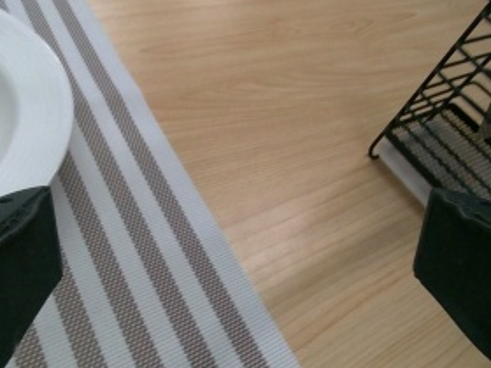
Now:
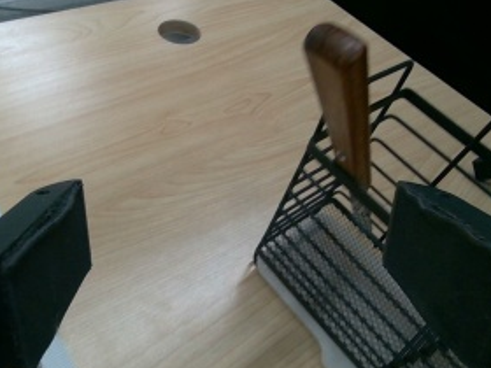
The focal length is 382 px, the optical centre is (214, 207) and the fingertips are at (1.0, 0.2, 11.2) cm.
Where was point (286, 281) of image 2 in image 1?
[416, 165]
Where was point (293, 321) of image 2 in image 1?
[410, 208]
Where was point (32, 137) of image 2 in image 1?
[154, 16]
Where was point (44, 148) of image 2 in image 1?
[166, 26]
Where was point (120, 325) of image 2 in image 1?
[249, 182]
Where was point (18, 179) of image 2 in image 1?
[142, 48]
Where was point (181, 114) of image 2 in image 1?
[290, 23]
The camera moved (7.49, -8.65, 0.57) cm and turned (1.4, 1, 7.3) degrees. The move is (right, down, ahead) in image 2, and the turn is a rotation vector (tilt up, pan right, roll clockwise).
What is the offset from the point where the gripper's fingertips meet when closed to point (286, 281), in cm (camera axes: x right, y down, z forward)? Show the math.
Same point in image 1: (416, 165)
Lens distortion: small
Corrected for the turn = (416, 165) rotated by (-1.4, -1, -7.3) degrees = (401, 150)
Disparity in y = 150 − 281 = -131 px
Pixels from centre = 150 − 207 = -57 px
Depth = (focal length × move down − pixels from centre × move ahead) ÷ disparity = (382 × (-8.65) − (-57) × 0.57) ÷ (-131) = (-3304.3 − (-32.49)) ÷ (-131) = -3271.81 ÷ (-131) = 25.0 cm
Right of the camera = (x − centre x) × depth ÷ focal length = (286 − 214) × 25.0 ÷ 382 = 4.7 cm
Down from the camera = (y − centre y) × depth ÷ focal length = (281 − 207) × 25.0 ÷ 382 = 4.8 cm
From the fingertips = (right, down, depth) − fingertips = (4.7, 4.8, 25.0) − (1.0, 0.2, 11.2) = (3.7, 4.6, 13.8) cm
Between the fingers? no
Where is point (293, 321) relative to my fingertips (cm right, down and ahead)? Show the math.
Same point in image 1: (410, 208)
Lens distortion: small
Corrected for the turn = (410, 208) rotated by (-1.4, -1, -7.3) degrees = (401, 193)
Disparity in y = 193 − 321 = -128 px
Pixels from centre = 193 − 207 = -14 px
Depth = (focal length × move down − pixels from centre × move ahead) ÷ disparity = (382 × (-8.65) − (-14) × 0.57) ÷ (-128) = (-3304.3 − (-7.98)) ÷ (-128) = -3296.32 ÷ (-128) = 25.8 cm
Right of the camera = (x − centre x) × depth ÷ focal length = (293 − 214) × 25.8 ÷ 382 = 5.3 cm
Down from the camera = (y − centre y) × depth ÷ focal length = (321 − 207) × 25.8 ÷ 382 = 7.7 cm
From the fingertips = (right, down, depth) − fingertips = (5.3, 7.7, 25.8) − (1.0, 0.2, 11.2) = (4.3, 7.5, 14.6) cm
Between the fingers? no
